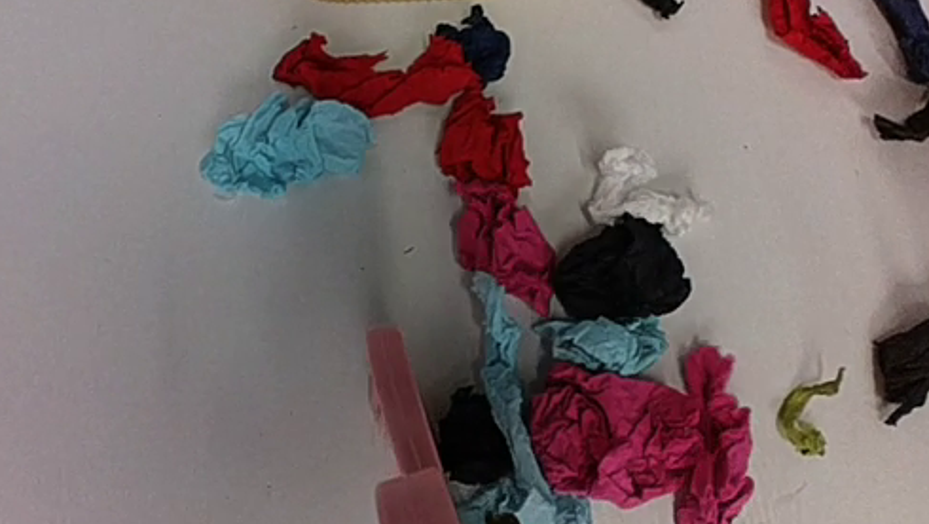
**Does moving the light blue scrap at 275,149 rightward, as the camera sees it, eat into the gap between it and the pink scrap at 499,240?**
Yes.

**Looking through the camera, which side of the pink scrap at 499,240 does the light blue scrap at 275,149 not sit on, left or right?**
Right.

**Suppose the image is mirrored top-to-bottom; is the light blue scrap at 275,149 then positioned lower in it than the pink scrap at 499,240?**
Yes.

**If you spun the picture half a turn, which of the light blue scrap at 275,149 or the pink scrap at 499,240 would sit higher in the frame?**
The pink scrap.

